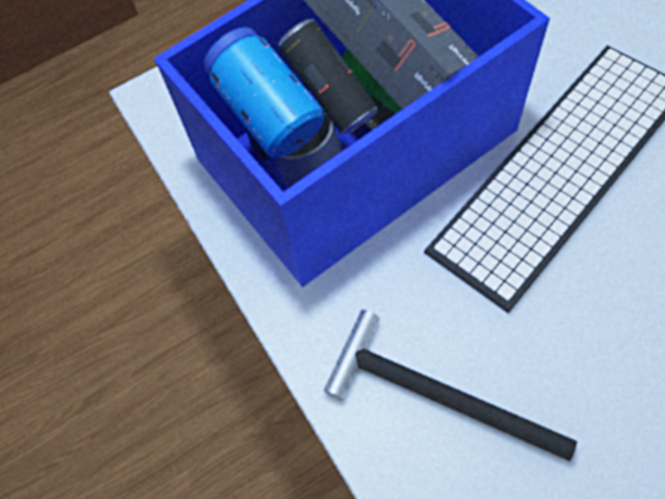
What's the depth of the keyboard at [555, 178] in this frame in cm? Leave out the unit.
92.7

What's the depth of the hammer at [436, 391] in this frame in cm? Leave out the unit.
80.8

What's the depth of the surface at [433, 248] in this frame in cm? Leave out the unit.
89.8

What's the depth of the surface at [166, 125] in this frame in cm? Leave out the unit.
102.8

What's the depth of the surface at [287, 253] in this frame in cm? Leave out the unit.
84.4

What's the depth of the surface at [539, 189] in this frame in cm? Leave out the unit.
92.1

